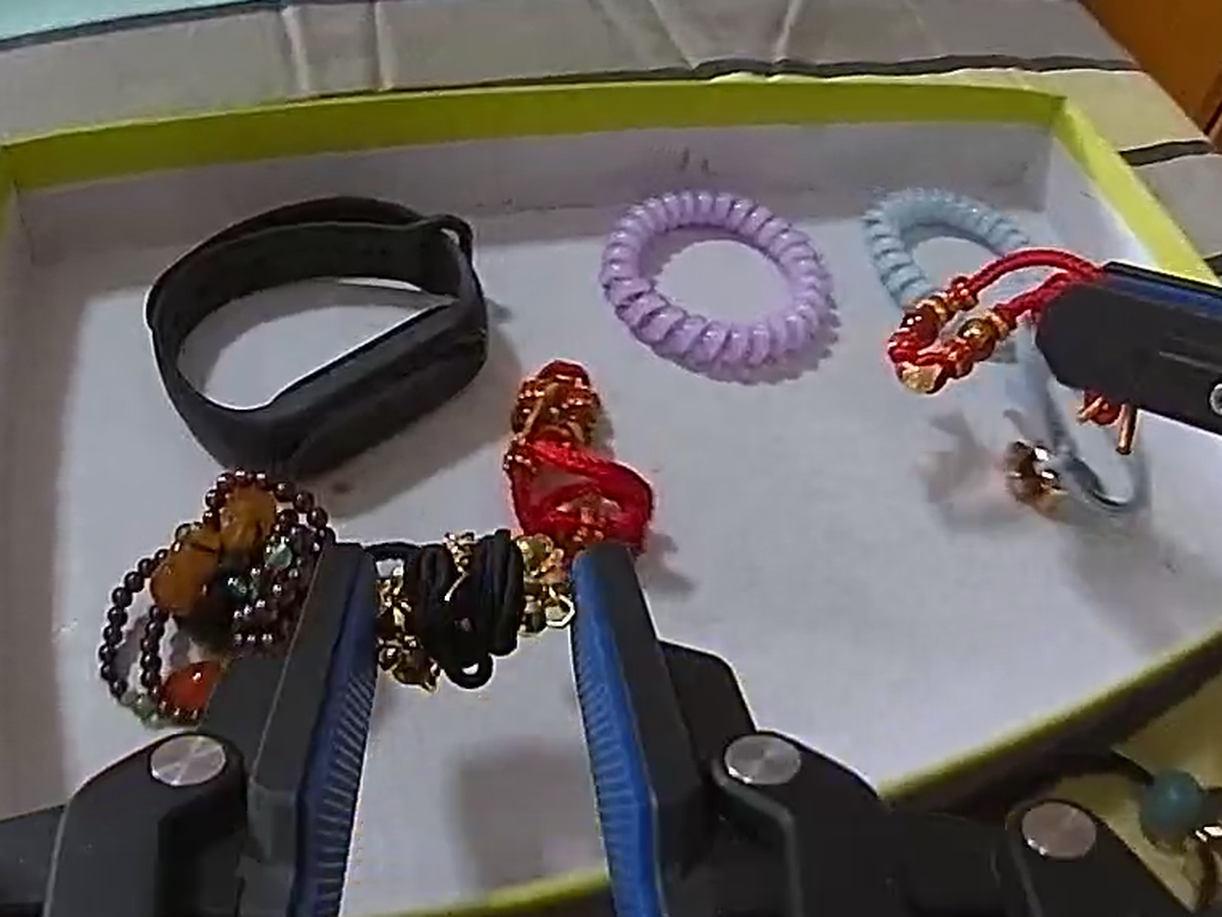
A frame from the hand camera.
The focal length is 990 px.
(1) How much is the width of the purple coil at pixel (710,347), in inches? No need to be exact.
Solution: About 2 in
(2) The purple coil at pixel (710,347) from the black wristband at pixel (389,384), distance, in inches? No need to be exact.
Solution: About 3 in
